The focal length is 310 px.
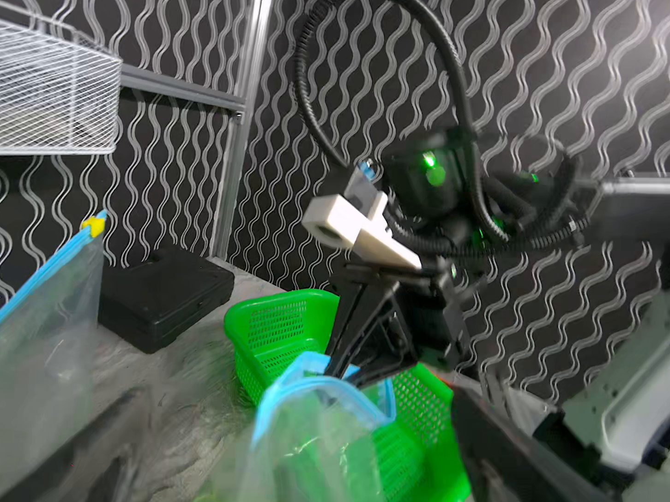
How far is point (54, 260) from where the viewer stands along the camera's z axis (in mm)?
160

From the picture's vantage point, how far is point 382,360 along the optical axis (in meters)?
0.25

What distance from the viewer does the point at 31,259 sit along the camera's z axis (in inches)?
16.63

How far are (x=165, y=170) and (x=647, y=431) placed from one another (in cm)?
81.5

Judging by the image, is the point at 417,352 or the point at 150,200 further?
the point at 150,200

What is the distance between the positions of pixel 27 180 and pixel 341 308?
471 millimetres

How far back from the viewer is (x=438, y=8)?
1.970ft

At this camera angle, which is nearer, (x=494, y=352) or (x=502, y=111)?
(x=502, y=111)

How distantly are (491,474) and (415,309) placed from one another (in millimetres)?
161

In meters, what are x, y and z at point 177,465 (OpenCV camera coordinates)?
(-0.191, 0.242, 0.370)

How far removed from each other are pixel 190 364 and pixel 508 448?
523 mm

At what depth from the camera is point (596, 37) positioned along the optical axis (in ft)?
1.82

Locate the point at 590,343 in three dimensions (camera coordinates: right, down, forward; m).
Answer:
(0.515, 0.173, 0.700)

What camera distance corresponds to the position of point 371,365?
0.798 feet

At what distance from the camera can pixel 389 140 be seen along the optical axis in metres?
0.69

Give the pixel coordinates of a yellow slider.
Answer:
(92, 225)

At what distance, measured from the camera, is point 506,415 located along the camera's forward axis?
67.3 centimetres
